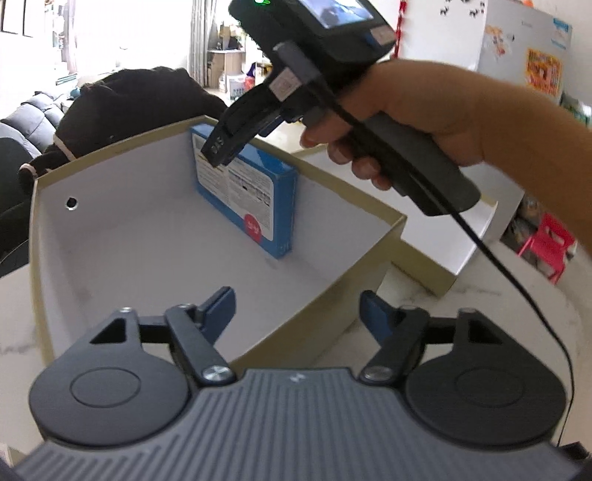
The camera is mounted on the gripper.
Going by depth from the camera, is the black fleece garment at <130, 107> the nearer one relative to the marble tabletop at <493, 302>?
No
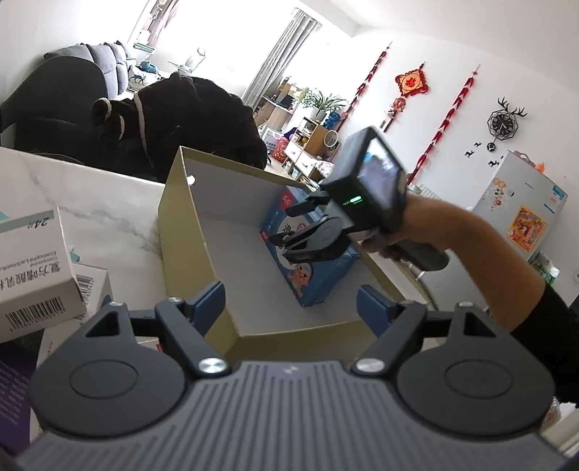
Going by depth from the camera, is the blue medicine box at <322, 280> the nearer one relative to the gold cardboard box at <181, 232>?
No
